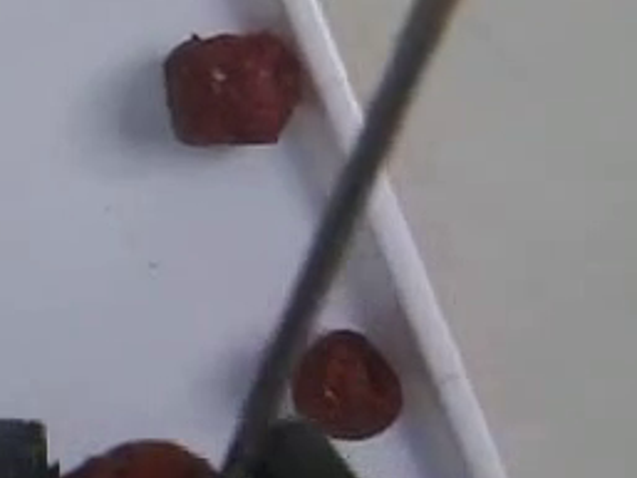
Prompt: Determine the distance from pixel (482,355) to pixel (167,293). I need it in inches.
Response: 2.8

Prompt: Tell me the distance from the camera to pixel (6,137). I need it in inches.
Response: 10.9

Prompt: What depth would a depth sensor at the camera report for pixel (348,35)? I need it in inches.
Response: 10.2

Prompt: Please report the distance between the lens and pixel (236,330). I need it in inches.
Response: 11.2

Prompt: Along the viewing direction, how far away is pixel (172,429)? I need it in inches.
Response: 11.6

